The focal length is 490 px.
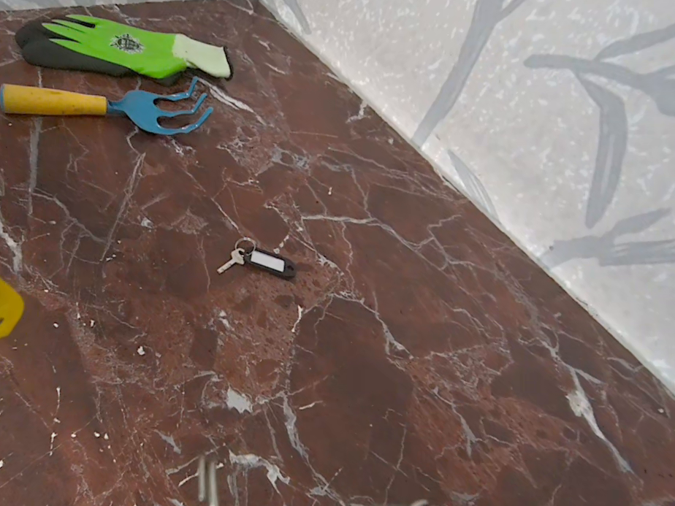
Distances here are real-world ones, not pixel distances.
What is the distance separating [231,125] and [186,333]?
0.27 metres

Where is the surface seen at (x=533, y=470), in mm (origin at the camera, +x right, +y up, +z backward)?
(138, -152, -409)

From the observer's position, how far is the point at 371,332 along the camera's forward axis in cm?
43.4

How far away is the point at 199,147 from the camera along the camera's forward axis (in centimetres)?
50.5

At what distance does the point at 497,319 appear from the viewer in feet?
1.65

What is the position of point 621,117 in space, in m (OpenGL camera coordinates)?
(0.250, 0.116, -0.544)

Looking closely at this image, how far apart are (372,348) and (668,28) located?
358 millimetres

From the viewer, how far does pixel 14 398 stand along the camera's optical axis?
0.28 meters

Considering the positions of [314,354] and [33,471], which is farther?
[314,354]

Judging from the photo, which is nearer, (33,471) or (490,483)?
(33,471)

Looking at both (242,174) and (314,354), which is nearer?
(314,354)

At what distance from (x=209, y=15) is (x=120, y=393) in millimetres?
569

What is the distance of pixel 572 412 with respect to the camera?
464 millimetres

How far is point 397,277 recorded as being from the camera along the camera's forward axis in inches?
19.27

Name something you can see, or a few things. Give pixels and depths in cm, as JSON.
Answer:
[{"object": "black fob", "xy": [261, 265], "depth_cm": 42.8}, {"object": "desk", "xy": [439, 362], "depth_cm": 44.2}, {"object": "blue hand rake", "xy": [129, 106], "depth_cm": 49.5}]

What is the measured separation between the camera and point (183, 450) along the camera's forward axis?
0.30 metres

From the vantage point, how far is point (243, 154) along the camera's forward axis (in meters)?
0.53

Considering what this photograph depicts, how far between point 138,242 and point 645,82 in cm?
46.9
